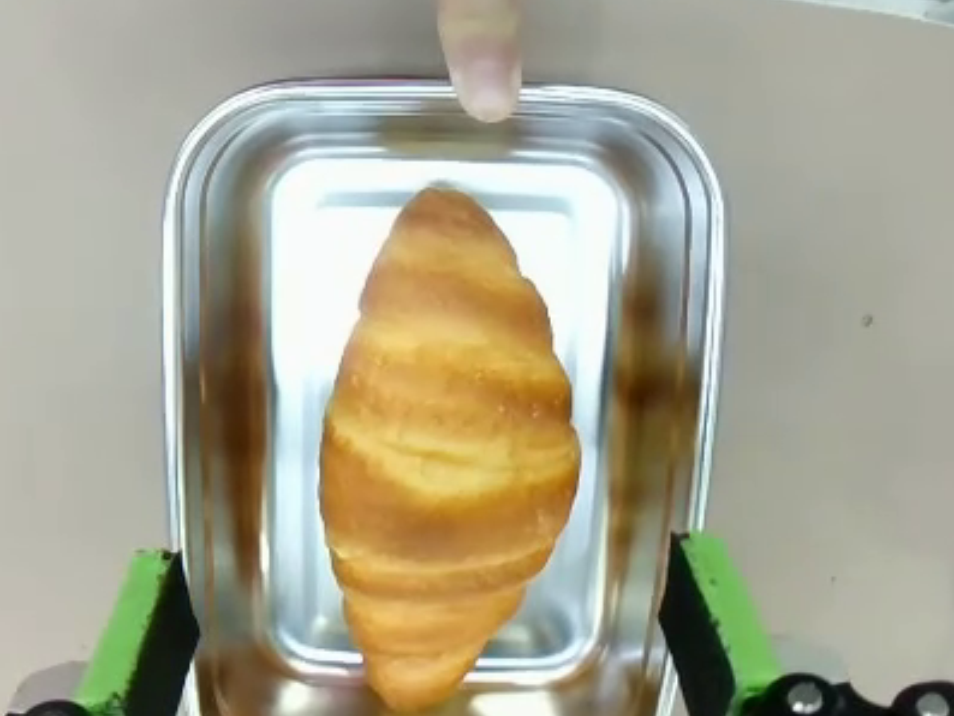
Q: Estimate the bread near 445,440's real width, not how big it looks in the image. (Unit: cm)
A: 6.5
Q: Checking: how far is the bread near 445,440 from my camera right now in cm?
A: 20.6
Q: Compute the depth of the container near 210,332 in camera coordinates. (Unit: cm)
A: 21.8
